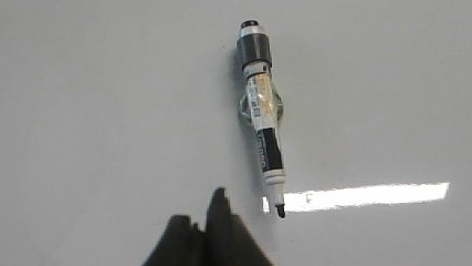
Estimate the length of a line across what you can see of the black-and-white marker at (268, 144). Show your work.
Physical span: about 13.4 cm
Endpoints: (249, 21), (280, 216)
Apparent span = sqrt((280 - 249)^2 + (216 - 21)^2) = 197 px
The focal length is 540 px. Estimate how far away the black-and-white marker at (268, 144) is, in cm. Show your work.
Depth = focal length * physical span / apparent span = 540 * 13.4 / 197 = 36.7 cm
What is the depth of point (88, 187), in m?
0.377
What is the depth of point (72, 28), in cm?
40.4
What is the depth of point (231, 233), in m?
0.103
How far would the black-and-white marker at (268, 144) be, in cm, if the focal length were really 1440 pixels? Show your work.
Depth = focal length * physical span / apparent span = 1440 * 13.4 / 197 = 97.9 cm
